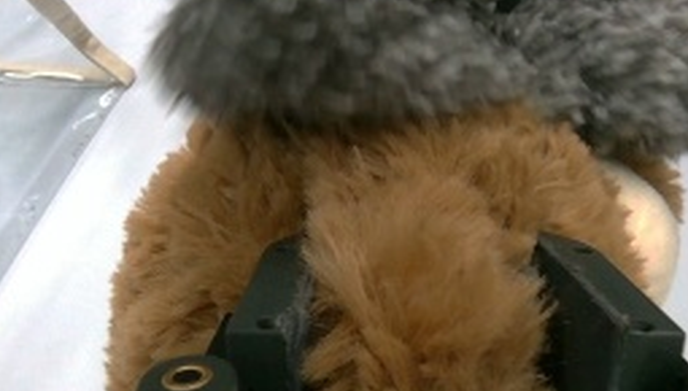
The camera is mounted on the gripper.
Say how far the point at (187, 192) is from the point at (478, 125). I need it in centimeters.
Around 5.8 cm.

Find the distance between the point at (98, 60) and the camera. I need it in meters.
Estimated at 0.297 m.

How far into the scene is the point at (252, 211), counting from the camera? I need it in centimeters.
10.1 cm, roughly.

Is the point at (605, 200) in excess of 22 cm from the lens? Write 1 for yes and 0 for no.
0

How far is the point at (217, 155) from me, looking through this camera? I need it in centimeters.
Somewhere near 10.9 cm.

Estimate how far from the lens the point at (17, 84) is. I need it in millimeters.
Roughly 319 mm.

